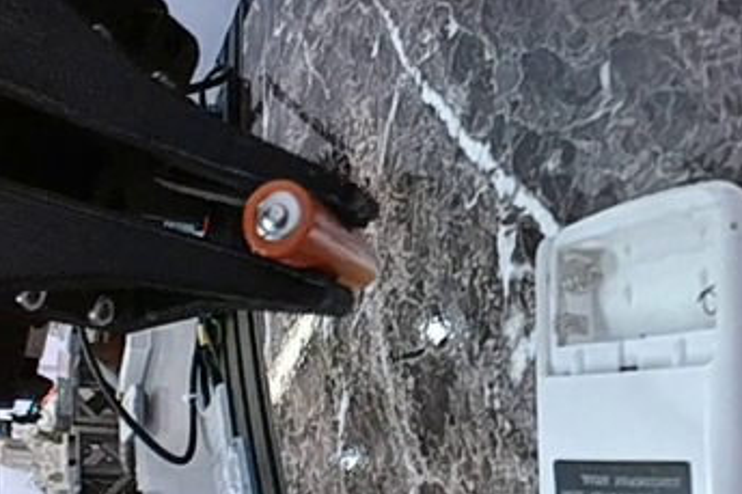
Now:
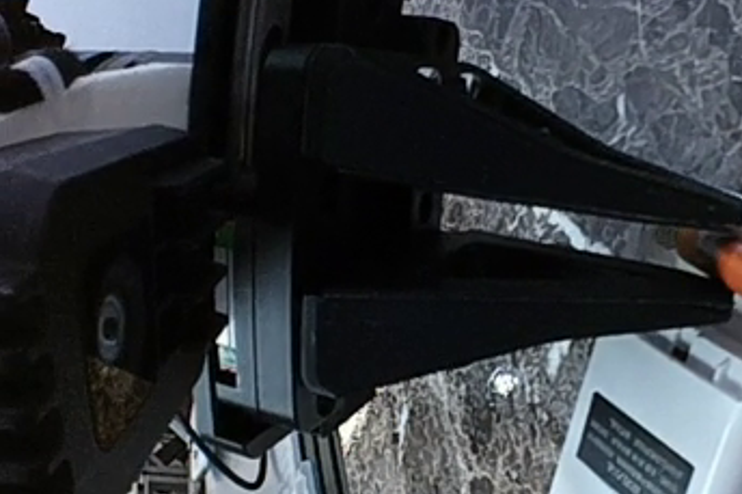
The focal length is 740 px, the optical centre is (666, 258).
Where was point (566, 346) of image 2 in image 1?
[533, 348]
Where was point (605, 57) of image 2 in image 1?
[586, 18]
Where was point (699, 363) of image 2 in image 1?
moved
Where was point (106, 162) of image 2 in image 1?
moved
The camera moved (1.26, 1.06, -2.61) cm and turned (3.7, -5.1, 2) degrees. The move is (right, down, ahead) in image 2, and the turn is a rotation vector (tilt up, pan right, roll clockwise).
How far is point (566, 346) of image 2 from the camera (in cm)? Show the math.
In image 1: (533, 348)
Lens distortion: small
Without the rotation = (533, 348) rotated by (-3.7, 5.1, -2) degrees = (603, 399)
Shift in y = 399 − 346 = 53 px
Pixels from centre = 399 − 258 = 141 px
Depth = (focal length × move down − pixels from centre × move ahead) / shift = (740 × 1.06 − 141 × (-2.61)) / 53 = (784.4 − (-368.01)) / 53 = 1152.41 / 53 = 21.7 cm
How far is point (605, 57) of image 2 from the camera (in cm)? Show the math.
In image 1: (586, 18)
Lens distortion: too large to triangulate
Depth ≈ 22.0 cm
